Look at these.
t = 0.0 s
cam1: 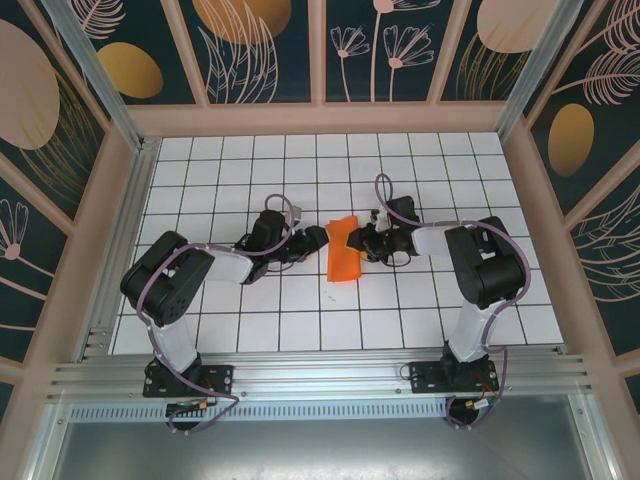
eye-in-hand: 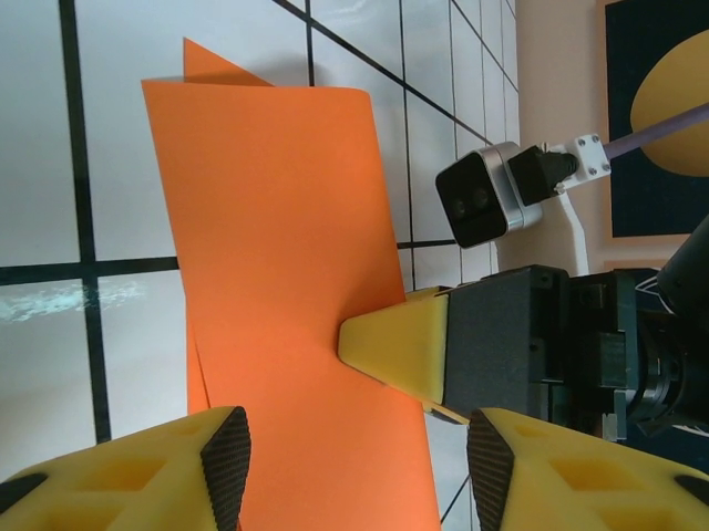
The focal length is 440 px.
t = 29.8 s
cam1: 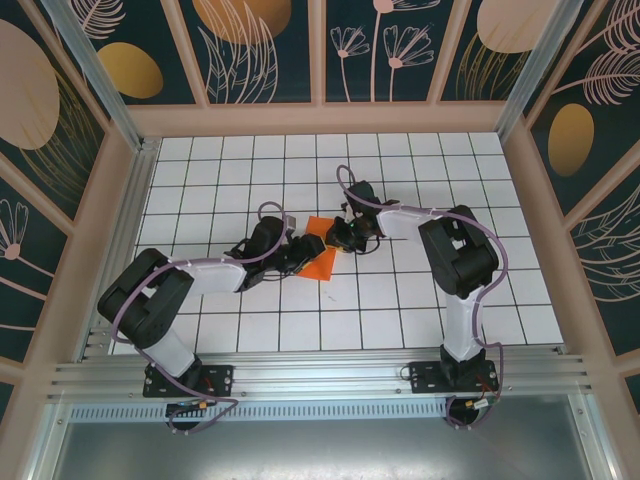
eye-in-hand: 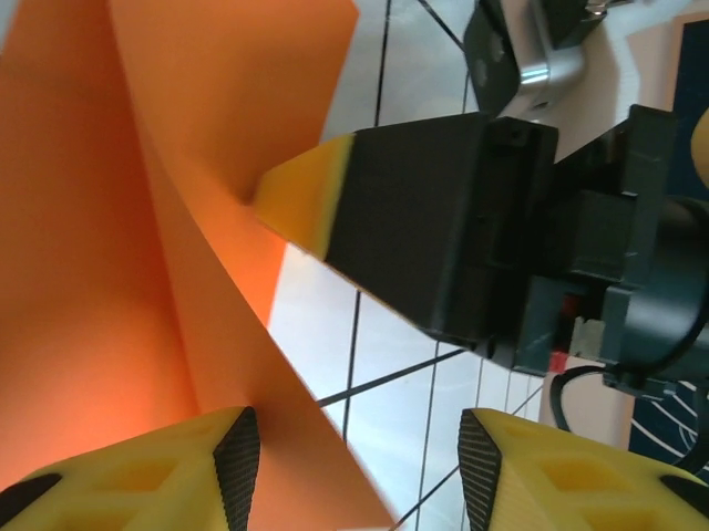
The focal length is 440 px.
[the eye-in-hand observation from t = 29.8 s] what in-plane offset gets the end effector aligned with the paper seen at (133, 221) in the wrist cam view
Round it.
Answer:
About 6 centimeters to the left and 3 centimeters up.
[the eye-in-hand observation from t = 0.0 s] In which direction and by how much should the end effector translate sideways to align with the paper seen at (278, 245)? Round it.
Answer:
About 3 centimeters to the left.
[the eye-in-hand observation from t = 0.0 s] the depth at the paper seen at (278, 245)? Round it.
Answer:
I'd say 15 centimeters.
